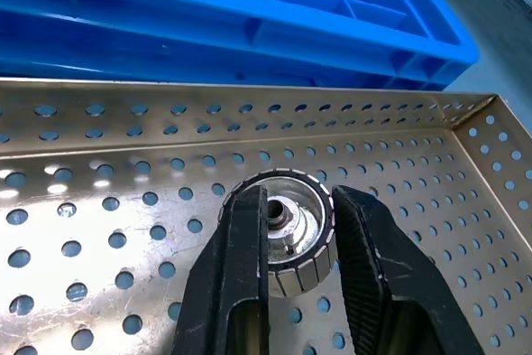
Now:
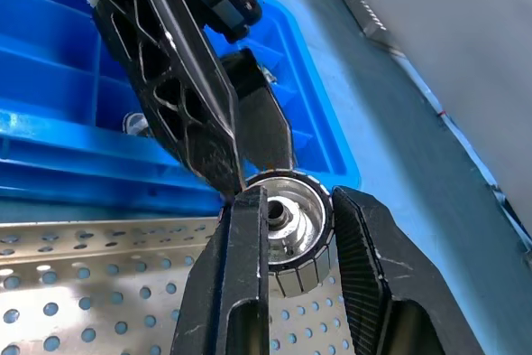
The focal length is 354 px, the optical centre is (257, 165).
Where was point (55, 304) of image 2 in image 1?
[150, 195]
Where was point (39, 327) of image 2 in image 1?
[137, 217]
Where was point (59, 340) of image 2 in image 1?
[161, 231]
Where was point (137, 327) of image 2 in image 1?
hidden
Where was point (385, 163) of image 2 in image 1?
[481, 60]
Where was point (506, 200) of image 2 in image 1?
out of view
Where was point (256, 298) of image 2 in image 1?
on the gripper
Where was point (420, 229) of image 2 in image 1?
out of view
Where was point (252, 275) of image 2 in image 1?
on the gripper
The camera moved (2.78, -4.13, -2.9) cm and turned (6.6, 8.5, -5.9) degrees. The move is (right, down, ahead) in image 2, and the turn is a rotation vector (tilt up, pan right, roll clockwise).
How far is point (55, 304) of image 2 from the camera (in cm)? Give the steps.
Match in image 1: (150, 195)
Lens distortion: small
Corrected for the turn = (150, 195) rotated by (-6.6, -8.5, 5.9) degrees = (82, 225)
Shift in y = 225 - 304 = -79 px
Pixels from centre = 225 - 165 = 60 px
Depth = (focal length · move down - pixels from centre · move ahead) / shift = (354 · (-4.13) - 60 · (-2.9)) / (-79) = (-1462.02 - (-174)) / (-79) = -1288.02 / (-79) = 16.3 cm
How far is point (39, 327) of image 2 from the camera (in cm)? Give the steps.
Match in image 1: (137, 217)
Lens distortion: small
Corrected for the turn = (137, 217) rotated by (-6.6, -8.5, 5.9) degrees = (64, 248)
Shift in y = 248 - 327 = -79 px
Pixels from centre = 248 - 165 = 83 px
Depth = (focal length · move down - pixels from centre · move ahead) / shift = (354 · (-4.13) - 83 · (-2.9)) / (-79) = (-1462.02 - (-240.7)) / (-79) = -1221.32 / (-79) = 15.5 cm
